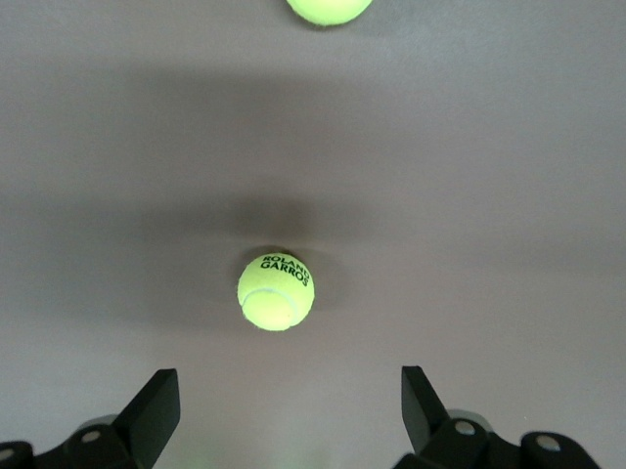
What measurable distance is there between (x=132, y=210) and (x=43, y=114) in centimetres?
10.3

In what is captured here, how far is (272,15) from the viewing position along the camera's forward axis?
0.898 feet

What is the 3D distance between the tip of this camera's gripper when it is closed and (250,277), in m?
0.16

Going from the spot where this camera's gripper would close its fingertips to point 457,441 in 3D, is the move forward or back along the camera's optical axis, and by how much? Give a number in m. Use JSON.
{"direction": "back", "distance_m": 0.065}

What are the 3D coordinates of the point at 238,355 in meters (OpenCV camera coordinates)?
(-0.084, 0.131, 0.414)

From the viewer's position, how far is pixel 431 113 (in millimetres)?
297

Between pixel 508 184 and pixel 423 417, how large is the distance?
25.8cm

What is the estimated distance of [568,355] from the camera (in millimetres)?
391

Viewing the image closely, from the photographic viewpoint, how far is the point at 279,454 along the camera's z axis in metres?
0.48

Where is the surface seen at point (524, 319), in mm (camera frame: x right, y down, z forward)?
(209, 84, 375)

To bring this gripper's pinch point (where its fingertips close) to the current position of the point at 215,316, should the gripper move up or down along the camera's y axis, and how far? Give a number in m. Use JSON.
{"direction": "down", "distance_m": 0.023}

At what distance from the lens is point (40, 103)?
30.9cm

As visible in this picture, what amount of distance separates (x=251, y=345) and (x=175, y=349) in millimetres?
86

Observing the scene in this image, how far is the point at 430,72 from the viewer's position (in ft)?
0.93

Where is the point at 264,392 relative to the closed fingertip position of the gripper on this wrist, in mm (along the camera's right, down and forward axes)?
(-48, 121, 272)

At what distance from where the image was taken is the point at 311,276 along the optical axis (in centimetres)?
33.8

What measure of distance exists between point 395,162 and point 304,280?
0.12 m

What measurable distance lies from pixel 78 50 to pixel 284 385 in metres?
0.37

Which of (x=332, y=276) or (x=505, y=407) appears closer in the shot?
(x=332, y=276)

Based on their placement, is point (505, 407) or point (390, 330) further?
point (505, 407)

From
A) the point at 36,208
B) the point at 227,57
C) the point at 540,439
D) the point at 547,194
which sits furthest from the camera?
the point at 36,208

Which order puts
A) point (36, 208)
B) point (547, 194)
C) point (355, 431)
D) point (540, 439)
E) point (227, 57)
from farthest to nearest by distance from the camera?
point (355, 431) > point (36, 208) > point (547, 194) > point (227, 57) > point (540, 439)

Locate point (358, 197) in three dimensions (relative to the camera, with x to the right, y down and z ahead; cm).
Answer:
(3.8, -3.3, 33.0)

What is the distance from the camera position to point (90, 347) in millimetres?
419

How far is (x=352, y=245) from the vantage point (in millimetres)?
350

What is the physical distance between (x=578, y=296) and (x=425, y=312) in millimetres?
145

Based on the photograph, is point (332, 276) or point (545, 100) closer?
point (545, 100)
